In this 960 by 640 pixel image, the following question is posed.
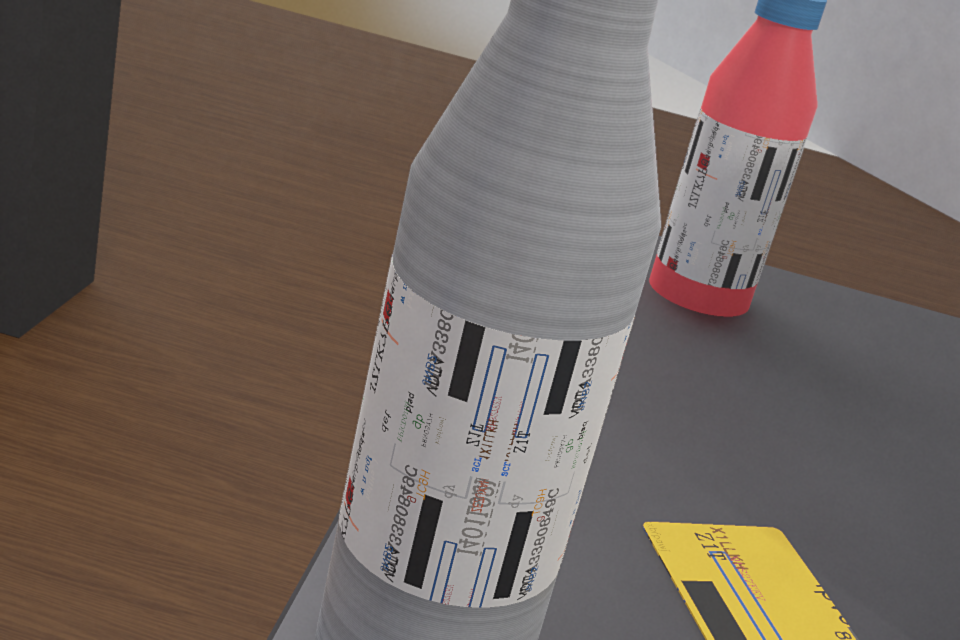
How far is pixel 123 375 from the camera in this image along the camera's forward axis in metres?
2.248

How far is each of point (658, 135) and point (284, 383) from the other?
2.471m

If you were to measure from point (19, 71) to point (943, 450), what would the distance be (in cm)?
186.4

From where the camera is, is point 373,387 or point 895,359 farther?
point 895,359

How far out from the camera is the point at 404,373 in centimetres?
29.5

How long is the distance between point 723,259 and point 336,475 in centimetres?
156.7

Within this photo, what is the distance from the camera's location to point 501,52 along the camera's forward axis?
0.275 metres

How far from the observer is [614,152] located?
0.896 feet

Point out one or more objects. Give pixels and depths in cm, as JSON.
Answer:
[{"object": "bottle", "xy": [741, 163], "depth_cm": 59.0}]

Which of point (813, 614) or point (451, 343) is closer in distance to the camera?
point (451, 343)

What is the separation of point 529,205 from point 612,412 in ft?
0.818

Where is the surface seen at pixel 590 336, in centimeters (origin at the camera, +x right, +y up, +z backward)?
(2.5, -0.4, -28.6)

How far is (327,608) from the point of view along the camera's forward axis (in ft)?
1.106

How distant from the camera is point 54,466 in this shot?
6.440 ft

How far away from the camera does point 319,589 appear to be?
0.370m

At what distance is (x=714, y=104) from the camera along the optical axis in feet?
1.945

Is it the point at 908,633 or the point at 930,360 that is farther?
the point at 930,360

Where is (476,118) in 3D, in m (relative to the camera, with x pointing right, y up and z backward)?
(-0.001, 0.044, -0.275)
